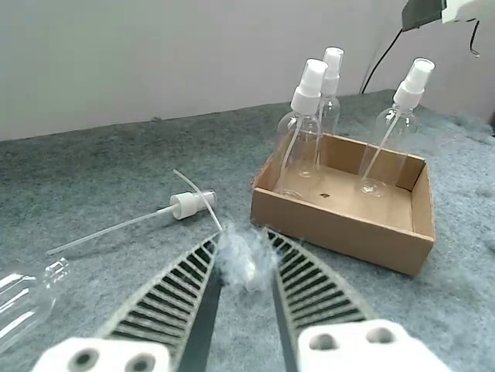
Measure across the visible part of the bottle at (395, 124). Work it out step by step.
Actual size ≈ 14.5 cm
Edge pixels: (370, 193), (421, 58)
Apparent size = √((421 - 370)² + (193 - 58)²) = 144 px
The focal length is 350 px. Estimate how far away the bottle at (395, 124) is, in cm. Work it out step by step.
Distance = focal length × actual size / apparent size = 350 × 14.5 / 144 = 35.2 cm
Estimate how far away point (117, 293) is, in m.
0.254
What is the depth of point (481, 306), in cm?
27.7
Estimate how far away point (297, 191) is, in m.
0.381
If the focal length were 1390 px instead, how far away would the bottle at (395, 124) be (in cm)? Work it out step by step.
Distance = focal length × actual size / apparent size = 1390 × 14.5 / 144 = 140.0 cm
